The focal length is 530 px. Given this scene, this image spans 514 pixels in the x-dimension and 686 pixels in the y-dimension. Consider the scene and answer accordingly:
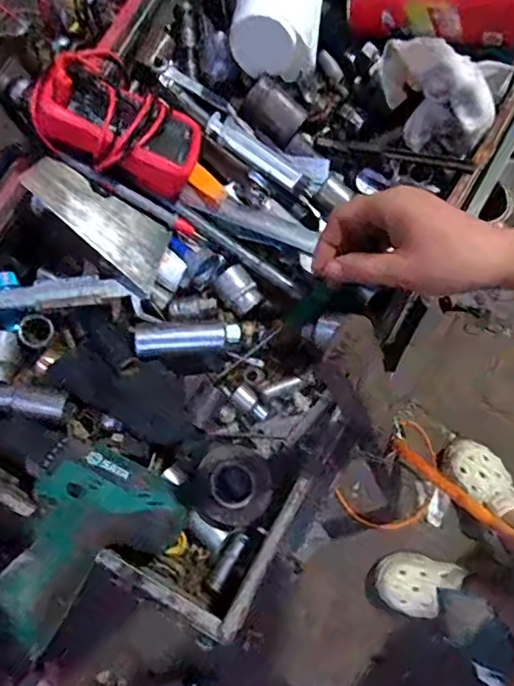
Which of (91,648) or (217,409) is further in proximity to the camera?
(91,648)

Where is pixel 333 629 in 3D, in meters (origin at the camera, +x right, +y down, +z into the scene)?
(0.167, 0.626, 1.167)

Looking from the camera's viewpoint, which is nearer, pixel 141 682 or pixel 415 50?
pixel 415 50

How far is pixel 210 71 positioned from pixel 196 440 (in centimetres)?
35.2

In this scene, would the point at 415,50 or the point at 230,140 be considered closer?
the point at 415,50

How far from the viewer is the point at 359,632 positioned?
3.835 feet

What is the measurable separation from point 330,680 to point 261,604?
215 millimetres

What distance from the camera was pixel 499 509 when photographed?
3.386ft

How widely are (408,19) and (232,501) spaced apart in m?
0.444

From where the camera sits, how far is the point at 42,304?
0.457 meters

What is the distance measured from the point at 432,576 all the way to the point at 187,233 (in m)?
0.892

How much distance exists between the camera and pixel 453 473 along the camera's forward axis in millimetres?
1082

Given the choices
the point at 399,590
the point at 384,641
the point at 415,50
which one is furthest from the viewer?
the point at 384,641

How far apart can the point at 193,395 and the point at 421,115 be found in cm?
32.1

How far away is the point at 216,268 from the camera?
49.4cm

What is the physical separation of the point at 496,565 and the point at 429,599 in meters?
0.155

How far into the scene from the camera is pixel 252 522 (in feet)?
1.417

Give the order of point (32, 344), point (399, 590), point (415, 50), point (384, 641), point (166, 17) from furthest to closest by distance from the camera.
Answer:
1. point (384, 641)
2. point (399, 590)
3. point (166, 17)
4. point (32, 344)
5. point (415, 50)

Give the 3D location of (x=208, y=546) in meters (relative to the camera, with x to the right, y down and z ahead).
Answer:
(-0.041, 0.174, 0.456)

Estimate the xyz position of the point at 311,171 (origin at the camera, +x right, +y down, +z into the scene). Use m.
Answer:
(0.052, -0.162, 0.504)

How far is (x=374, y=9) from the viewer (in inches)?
18.73

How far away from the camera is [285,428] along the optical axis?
479 mm

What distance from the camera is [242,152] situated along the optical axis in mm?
491
